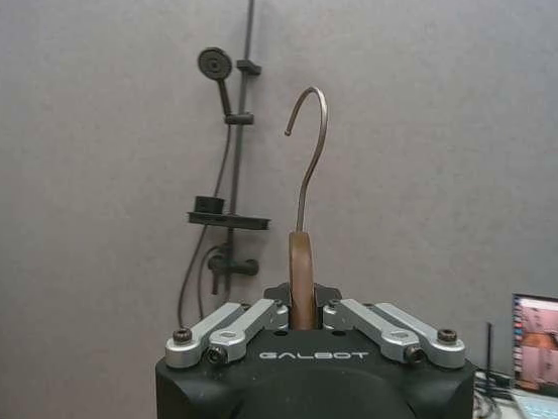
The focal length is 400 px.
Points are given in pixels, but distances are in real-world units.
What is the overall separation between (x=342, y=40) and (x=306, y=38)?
0.436 feet

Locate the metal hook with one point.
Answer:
[323, 132]

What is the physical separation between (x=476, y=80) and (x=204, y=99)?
3.138 feet

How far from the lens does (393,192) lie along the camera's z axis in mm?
1278

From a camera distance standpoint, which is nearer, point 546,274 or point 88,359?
point 546,274

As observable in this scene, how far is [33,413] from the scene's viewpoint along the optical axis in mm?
1800

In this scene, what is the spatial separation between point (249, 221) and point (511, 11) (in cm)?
103.2

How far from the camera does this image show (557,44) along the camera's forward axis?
1.128 metres

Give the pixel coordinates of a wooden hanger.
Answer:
(304, 269)

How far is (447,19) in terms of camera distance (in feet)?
4.040

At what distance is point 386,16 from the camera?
129.7cm

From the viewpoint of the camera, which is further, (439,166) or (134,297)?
(134,297)

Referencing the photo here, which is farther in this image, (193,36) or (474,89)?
(193,36)

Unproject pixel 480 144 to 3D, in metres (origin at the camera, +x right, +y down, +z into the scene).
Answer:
(0.615, -0.197, 1.192)

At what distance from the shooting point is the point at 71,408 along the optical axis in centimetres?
172.2

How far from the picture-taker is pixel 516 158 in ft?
3.800

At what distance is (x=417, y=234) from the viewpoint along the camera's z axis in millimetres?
1250

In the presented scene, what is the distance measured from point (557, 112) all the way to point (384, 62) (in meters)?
0.528

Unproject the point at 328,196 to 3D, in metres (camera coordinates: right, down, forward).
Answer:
(0.170, -0.045, 1.352)
